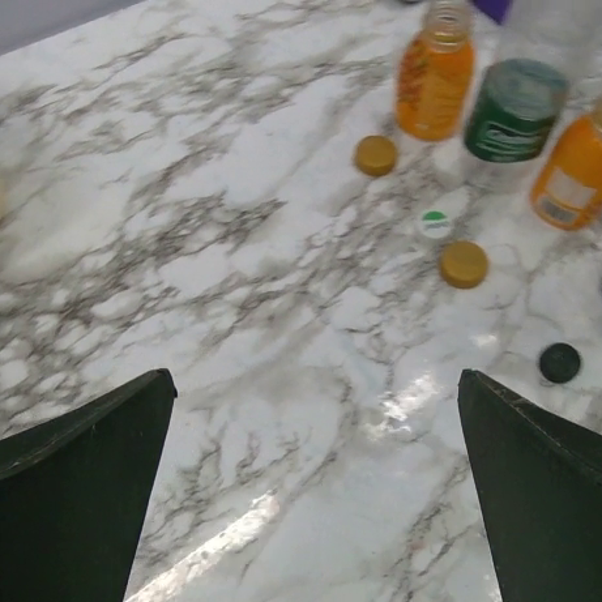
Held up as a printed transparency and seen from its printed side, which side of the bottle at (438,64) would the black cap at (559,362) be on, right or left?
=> Right
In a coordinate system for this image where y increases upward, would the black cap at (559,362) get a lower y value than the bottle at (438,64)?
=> Yes
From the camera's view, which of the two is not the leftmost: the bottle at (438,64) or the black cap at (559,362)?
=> The black cap
